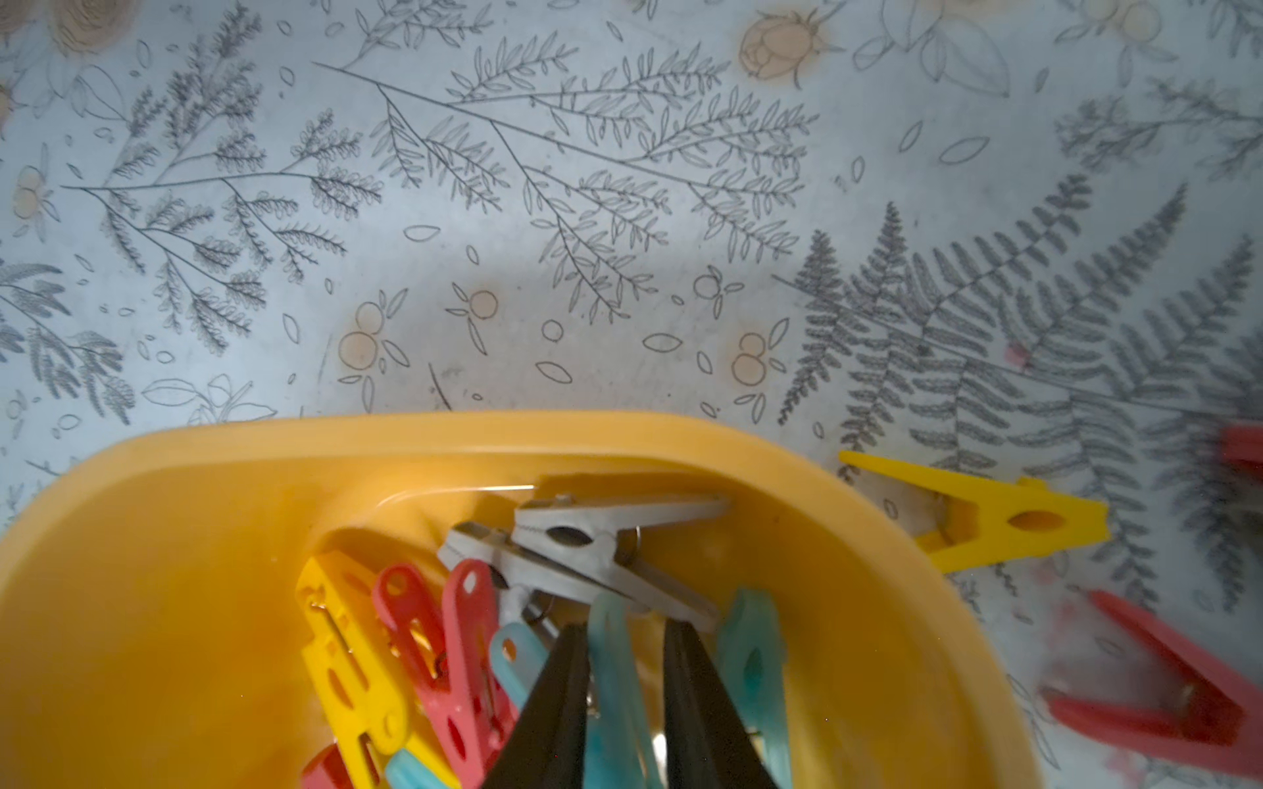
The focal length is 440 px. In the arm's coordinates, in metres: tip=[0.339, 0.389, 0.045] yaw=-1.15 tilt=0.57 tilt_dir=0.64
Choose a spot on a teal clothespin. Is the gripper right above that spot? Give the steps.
Teal clothespin: pixel (615, 657)
Spot straight below the gripper: (627, 647)
Gap right in the picture ≈ -0.001 m
Gap up in the picture ≈ -0.001 m
Picture right, in the arm's axes = (cos(yaw), sin(yaw)) = (cos(-1.15), sin(-1.15)) = (0.408, -0.913)
Picture up, in the arm's axes = (-sin(yaw), cos(yaw)) = (0.913, 0.408)
Move = gap right × picture right + gap up × picture up = -0.001 × (0.408, -0.913) + (-0.001) × (0.913, 0.408) = (-0.001, 0.001) m
New position = tip + move = (0.339, 0.389) + (-0.001, 0.001) = (0.338, 0.390) m
Distance to move = √((-0.001)² + 0.001²) = 0.001 m
Lined up (within 0.02 m)? 0.001 < 0.02, so yes
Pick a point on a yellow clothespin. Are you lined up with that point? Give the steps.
Yellow clothespin: pixel (990, 519)
Spot straight below the gripper: (627, 647)
Gap right in the picture ≈ 0.083 m
Gap up in the picture ≈ 0.025 m
Picture right, in the arm's axes = (cos(yaw), sin(yaw)) = (cos(-1.15), sin(-1.15)) = (0.408, -0.913)
Picture up, in the arm's axes = (-sin(yaw), cos(yaw)) = (0.913, 0.408)
Move = gap right × picture right + gap up × picture up = 0.083 × (0.408, -0.913) + 0.025 × (0.913, 0.408) = (0.057, -0.066) m
New position = tip + move = (0.339, 0.389) + (0.057, -0.066) = (0.396, 0.323) m
Distance to move = √(0.057² + (-0.066)²) = 0.087 m
Lined up (within 0.02 m)? 0.087 ≥ 0.02, so no
